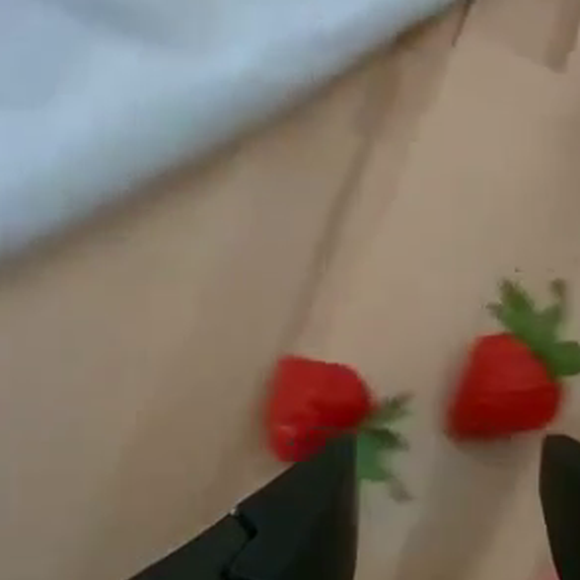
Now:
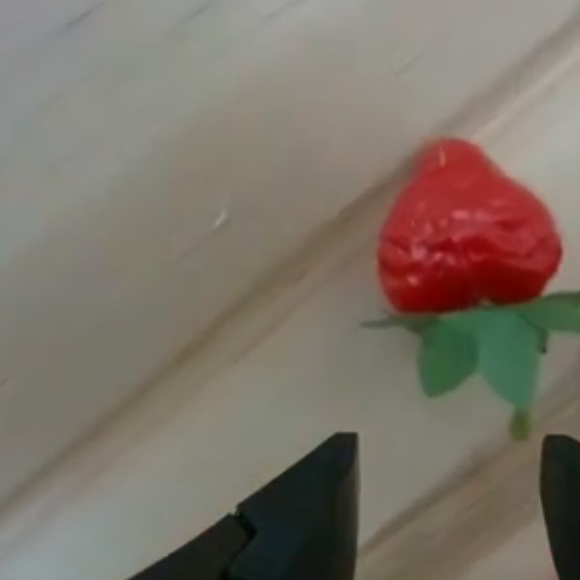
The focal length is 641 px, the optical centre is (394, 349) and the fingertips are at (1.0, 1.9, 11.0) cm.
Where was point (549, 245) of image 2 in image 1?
[359, 388]
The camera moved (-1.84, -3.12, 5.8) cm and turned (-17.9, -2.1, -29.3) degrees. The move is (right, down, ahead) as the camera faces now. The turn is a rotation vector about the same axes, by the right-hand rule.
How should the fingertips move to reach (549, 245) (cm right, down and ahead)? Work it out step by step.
Match in image 1: (359, 388)
Lens distortion: small
Corrected for the turn = (359, 388) rotated by (17.9, 2.1, 29.3) degrees = (417, 176)
Parallax in x = 417 − 549 = -132 px
Pixels from centre = 417 − 394 = 23 px
Depth = (focal length × move right − pixels from centre × move ahead) / parallax = (641 × (-1.84) − 23 × 5.8) / (-132) = (-1179.44 − 133.4) / (-132) = -1312.84 / (-132) = 9.9 cm
Right of the camera = (x − centre x) × depth / focal length = (549 − 394) × 9.9 / 641 = 2.4 cm
Down from the camera = (y − centre y) × depth / focal length = (245 − 349) × 9.9 / 641 = -1.6 cm
From the fingertips = (right, down, depth) − fingertips = (2.4, -1.6, 9.9) − (1.0, 1.9, 11.0) = (1.4, -3.5, -1.1) cm
Would the fingertips close on that exact spot? no
